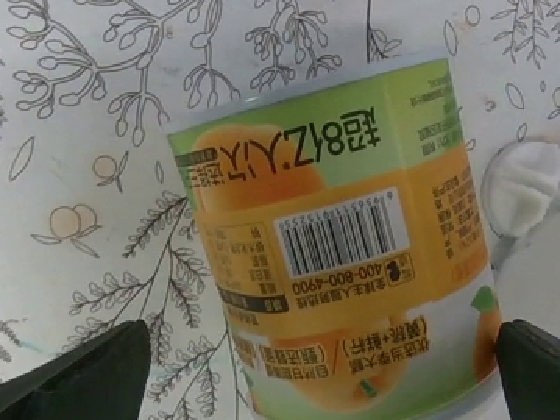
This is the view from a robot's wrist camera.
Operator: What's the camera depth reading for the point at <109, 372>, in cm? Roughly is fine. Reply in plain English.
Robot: The point at <109, 372> sits about 12 cm away.
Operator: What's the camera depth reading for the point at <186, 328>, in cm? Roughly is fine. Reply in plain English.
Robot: The point at <186, 328> sits about 20 cm away.
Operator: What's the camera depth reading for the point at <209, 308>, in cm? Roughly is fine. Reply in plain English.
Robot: The point at <209, 308> sits about 20 cm away.
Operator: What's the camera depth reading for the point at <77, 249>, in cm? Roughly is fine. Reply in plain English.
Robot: The point at <77, 249> sits about 19 cm away.
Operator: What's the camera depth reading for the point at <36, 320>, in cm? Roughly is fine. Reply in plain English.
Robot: The point at <36, 320> sits about 19 cm away.
